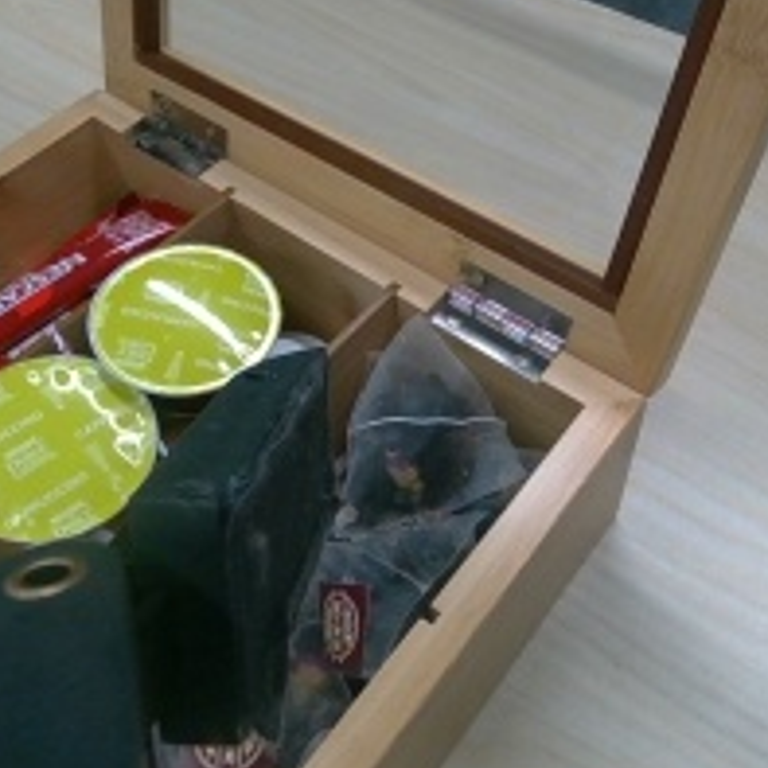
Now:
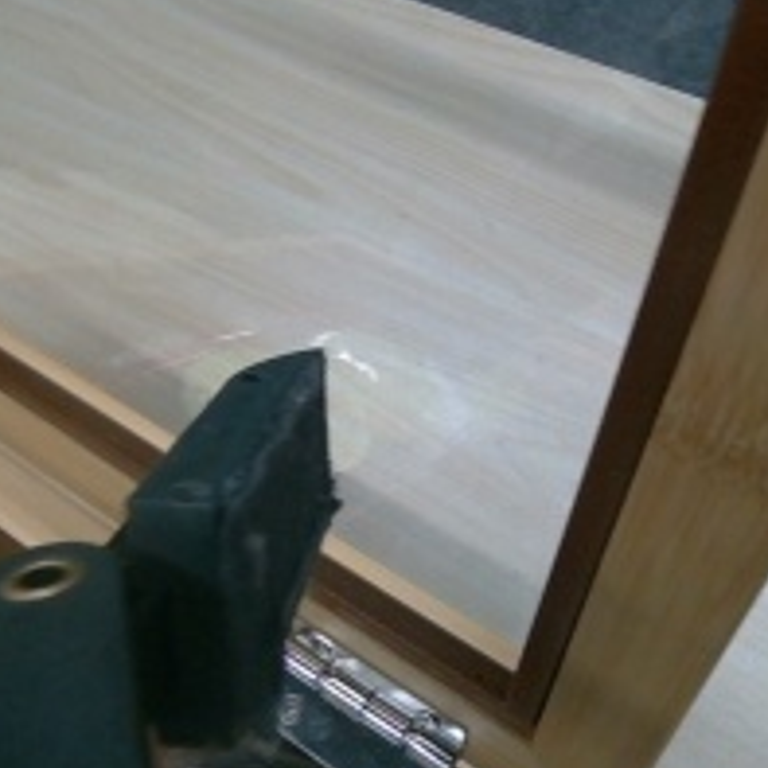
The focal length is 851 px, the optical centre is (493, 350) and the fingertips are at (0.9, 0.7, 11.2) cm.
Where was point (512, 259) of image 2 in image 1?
[571, 144]
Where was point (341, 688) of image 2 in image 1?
[490, 306]
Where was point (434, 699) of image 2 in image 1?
[551, 302]
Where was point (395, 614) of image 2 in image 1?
[532, 248]
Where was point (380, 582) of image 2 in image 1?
[522, 231]
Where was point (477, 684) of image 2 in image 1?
[580, 283]
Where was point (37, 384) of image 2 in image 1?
[293, 126]
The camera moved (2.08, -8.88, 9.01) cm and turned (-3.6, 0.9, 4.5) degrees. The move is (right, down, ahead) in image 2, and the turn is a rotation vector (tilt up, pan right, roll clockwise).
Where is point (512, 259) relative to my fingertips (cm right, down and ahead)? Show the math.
Same point in image 1: (571, 144)
Lens distortion: small
Corrected for the turn = (571, 144) rotated by (3.6, -0.9, -4.5) degrees = (540, 82)
Parallax in y = 82 − 259 = -177 px
Pixels from centre = 82 − 350 = -268 px
Depth = (focal length × move down − pixels from centre × move ahead) / parallax = (851 × (-8.88) − (-268) × 9.01) / (-177) = (-7556.88 − (-2414.68)) / (-177) = -5142.2 / (-177) = 29.1 cm
Right of the camera = (x − centre x) × depth / focal length = (512 − 493) × 29.1 / 851 = 0.6 cm
Down from the camera = (y − centre y) × depth / focal length = (259 − 350) × 29.1 / 851 = -3.1 cm
From the fingertips = (right, down, depth) − fingertips = (0.6, -3.1, 29.1) − (0.9, 0.7, 11.2) = (-0.3, -3.8, 17.9) cm
Is that point where the fingertips would close? no
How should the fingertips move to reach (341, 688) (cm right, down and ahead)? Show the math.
Same point in image 1: (490, 306)
Lens distortion: small
Corrected for the turn = (490, 306) rotated by (3.6, -0.9, -4.5) degrees = (471, 253)
Parallax in y = 253 − 688 = -435 px
Pixels from centre = 253 − 350 = -97 px
Depth = (focal length × move down − pixels from centre × move ahead) / parallax = (851 × (-8.88) − (-97) × 9.01) / (-435) = (-7556.88 − (-873.97)) / (-435) = -6682.91 / (-435) = 15.4 cm
Right of the camera = (x − centre x) × depth / focal length = (341 − 493) × 15.4 / 851 = -2.8 cm
Down from the camera = (y − centre y) × depth / focal length = (688 − 350) × 15.4 / 851 = 6.1 cm
From the fingertips = (right, down, depth) − fingertips = (-2.8, 6.1, 15.4) − (0.9, 0.7, 11.2) = (-3.7, 5.4, 4.2) cm
Is that point where the fingertips would close? no
